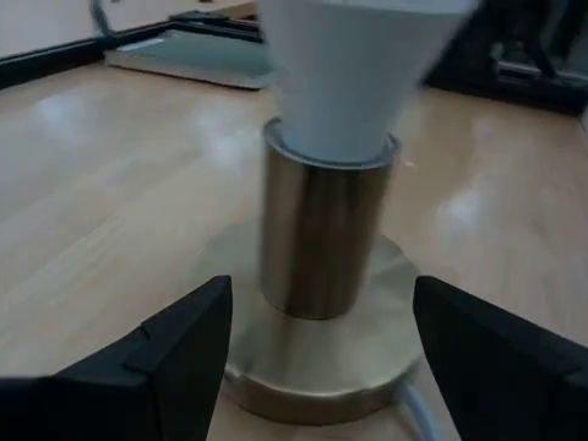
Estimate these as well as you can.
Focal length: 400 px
**What is the direct line distance between the point at (414, 214) and the point at (529, 397)? I need it in mm. Number only.**
182

**How far is the point at (303, 61) to the point at (214, 271)? I need it in mm. Number only.**
100

**Less than 99 mm between the lens and the point at (186, 189)? Return a boolean.**
false

**How far away from the viewer does the point at (303, 61) sit? I need it in mm. Number only.**
100

**Give the depth of the point at (431, 195) relative to the camera. I need it in mm. Number only.**
261

**Find the depth of the point at (529, 397). I need it in mm. Number only.**
64

**The point at (162, 412) is how far from the camera? I need it in mm. Number only.**
61

**Of the two, the point at (414, 214) and the point at (214, 271), which one is farther back?**
point at (414, 214)

